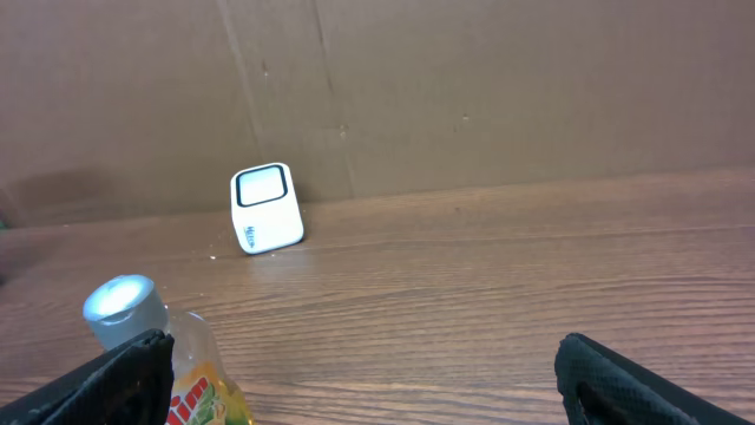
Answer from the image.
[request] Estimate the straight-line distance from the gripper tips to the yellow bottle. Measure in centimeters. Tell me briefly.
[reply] Distance from the fingertips to the yellow bottle: 14.3 cm.
